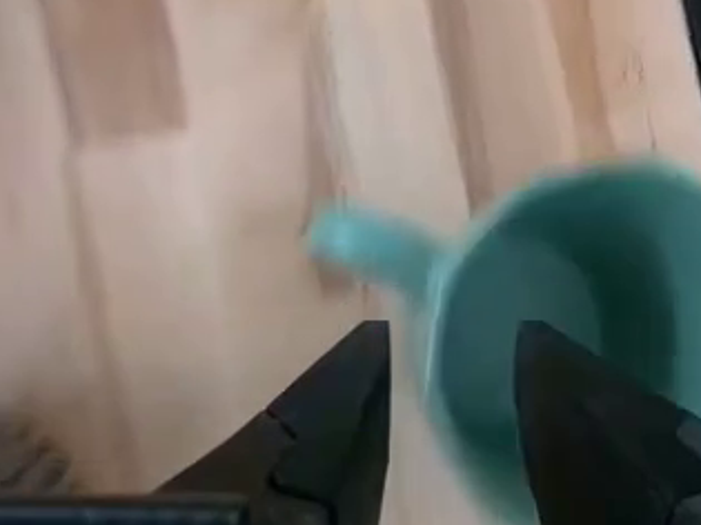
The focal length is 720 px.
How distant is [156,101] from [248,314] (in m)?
0.08

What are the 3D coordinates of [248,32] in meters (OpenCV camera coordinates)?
(-0.035, -0.079, 0.246)

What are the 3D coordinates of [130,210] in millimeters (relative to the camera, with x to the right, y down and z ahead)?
(-73, -18, 243)

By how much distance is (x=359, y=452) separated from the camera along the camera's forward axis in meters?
0.07

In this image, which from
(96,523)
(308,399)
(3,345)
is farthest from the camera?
(3,345)

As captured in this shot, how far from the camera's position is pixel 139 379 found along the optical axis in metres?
0.24

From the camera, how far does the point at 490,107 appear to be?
250mm

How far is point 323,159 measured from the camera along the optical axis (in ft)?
0.81

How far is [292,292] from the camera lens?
246mm

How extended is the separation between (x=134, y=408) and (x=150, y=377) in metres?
0.01

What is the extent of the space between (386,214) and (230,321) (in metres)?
0.06

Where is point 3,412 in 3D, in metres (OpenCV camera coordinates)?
(-0.111, 0.048, 0.239)

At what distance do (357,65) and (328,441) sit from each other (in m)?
0.20

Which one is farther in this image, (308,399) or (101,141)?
(101,141)

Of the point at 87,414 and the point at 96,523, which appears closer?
the point at 96,523

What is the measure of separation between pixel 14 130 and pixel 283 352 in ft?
0.38

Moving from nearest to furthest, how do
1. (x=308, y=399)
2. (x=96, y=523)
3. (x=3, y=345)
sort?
1. (x=96, y=523)
2. (x=308, y=399)
3. (x=3, y=345)

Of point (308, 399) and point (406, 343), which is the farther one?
point (406, 343)

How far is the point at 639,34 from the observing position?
9.99 inches

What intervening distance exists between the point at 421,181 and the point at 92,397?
13.0cm

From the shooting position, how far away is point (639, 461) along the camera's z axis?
0.210 feet

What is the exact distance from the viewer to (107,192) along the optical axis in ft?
0.80

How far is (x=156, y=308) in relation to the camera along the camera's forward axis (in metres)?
0.24
